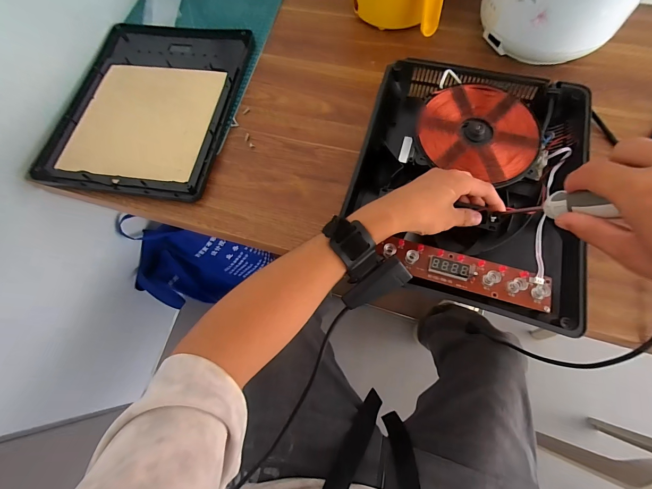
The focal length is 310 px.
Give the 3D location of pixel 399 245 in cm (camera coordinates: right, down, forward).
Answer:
(8.5, 0.1, 35.1)

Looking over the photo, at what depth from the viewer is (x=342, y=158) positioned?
0.461m

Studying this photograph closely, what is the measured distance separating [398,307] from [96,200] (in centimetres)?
90.5

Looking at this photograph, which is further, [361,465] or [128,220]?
[128,220]

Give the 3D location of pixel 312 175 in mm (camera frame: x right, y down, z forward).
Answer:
(-20, -102, 455)

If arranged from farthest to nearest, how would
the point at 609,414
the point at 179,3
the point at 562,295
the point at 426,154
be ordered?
the point at 609,414
the point at 179,3
the point at 426,154
the point at 562,295

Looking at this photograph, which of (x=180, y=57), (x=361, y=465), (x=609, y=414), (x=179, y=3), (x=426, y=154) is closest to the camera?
(x=426, y=154)

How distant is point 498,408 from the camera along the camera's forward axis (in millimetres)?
485

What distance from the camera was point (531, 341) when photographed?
3.321ft

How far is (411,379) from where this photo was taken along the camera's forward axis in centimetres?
96.6

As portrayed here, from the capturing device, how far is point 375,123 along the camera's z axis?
16.42 inches

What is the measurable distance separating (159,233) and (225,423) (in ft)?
2.504

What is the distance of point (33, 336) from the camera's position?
2.067 feet

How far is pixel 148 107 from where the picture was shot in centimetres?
48.9

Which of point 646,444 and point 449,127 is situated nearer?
point 449,127

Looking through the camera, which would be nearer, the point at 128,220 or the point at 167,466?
the point at 167,466

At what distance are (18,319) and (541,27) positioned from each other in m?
1.006

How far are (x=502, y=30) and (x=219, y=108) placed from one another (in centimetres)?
46.7

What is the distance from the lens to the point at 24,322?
1.938ft

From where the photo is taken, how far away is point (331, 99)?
51.0 centimetres

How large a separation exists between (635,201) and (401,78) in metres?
0.389

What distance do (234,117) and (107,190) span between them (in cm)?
22.3

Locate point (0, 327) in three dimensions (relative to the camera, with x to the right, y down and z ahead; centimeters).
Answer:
(-57.4, 14.7, 54.2)
